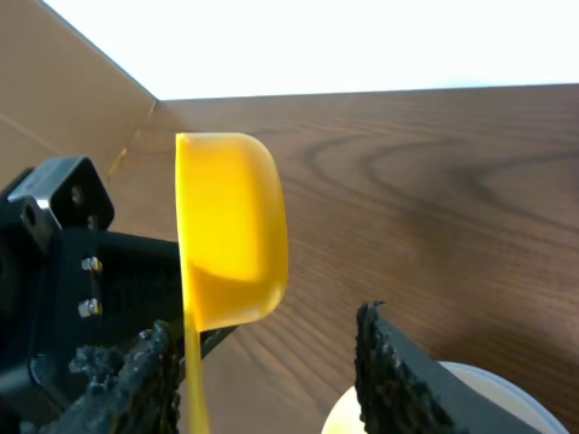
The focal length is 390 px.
**Question:** depth of the point at column 269, row 234
Roughly is fine. Use a full sentence.
**Answer:** From the lens, the point at column 269, row 234 is about 107 millimeters away.

**Question:** Tell me if the point at column 223, row 268 is beyond 49 millimeters from the camera.
**Answer:** Yep.

**Question:** how far apart the point at column 572, row 377 and the point at column 269, row 234
Roughly is fine. Use a full sentence.
**Answer:** As the crow flies, the point at column 572, row 377 to the point at column 269, row 234 is 266 millimeters.

**Question:** Checking: how far is the point at column 404, row 103 from the point at column 416, row 57? Roughly is fine. Use a full sentence.
**Answer:** In the real scene, the point at column 404, row 103 and the point at column 416, row 57 are separated by 57 millimeters, point to point.

**Question:** If I'm looking through this camera, how far away is the point at column 404, row 103? Roughly is fine. Use a full sentence.
**Answer:** The camera's distance to the point at column 404, row 103 comes out to 459 millimeters.

**Question:** Looking at this photo, what's the depth of the point at column 416, row 57? Roughly is fine. Use a full sentence.
**Answer:** Relative to the camera, the point at column 416, row 57 sits at a depth of 414 millimeters.

**Question:** The point at column 481, row 236 is how far from the camera? Roughly is fine. Use a full sentence.
**Answer:** Looking through the camera, the point at column 481, row 236 is about 342 millimeters away.

